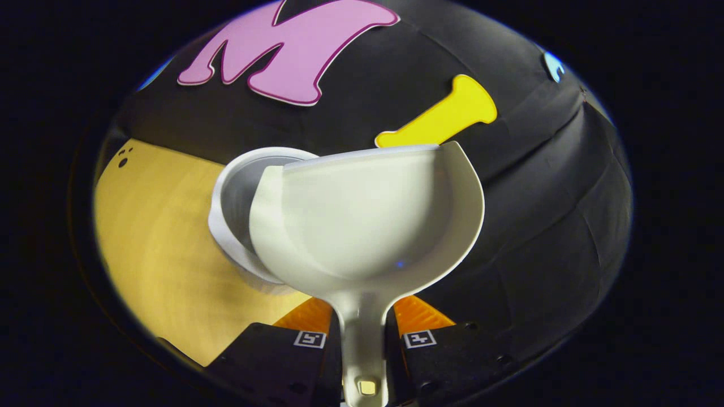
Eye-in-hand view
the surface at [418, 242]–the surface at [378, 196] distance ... 0.06 m
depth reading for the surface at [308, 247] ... 0.17 m
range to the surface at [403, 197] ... 0.16 m
